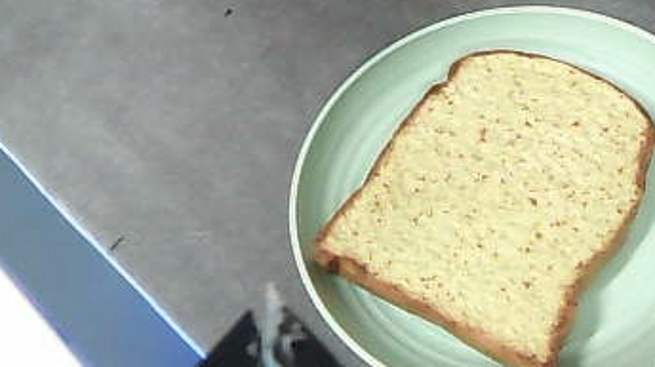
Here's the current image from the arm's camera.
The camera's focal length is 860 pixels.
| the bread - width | 11.0 cm |
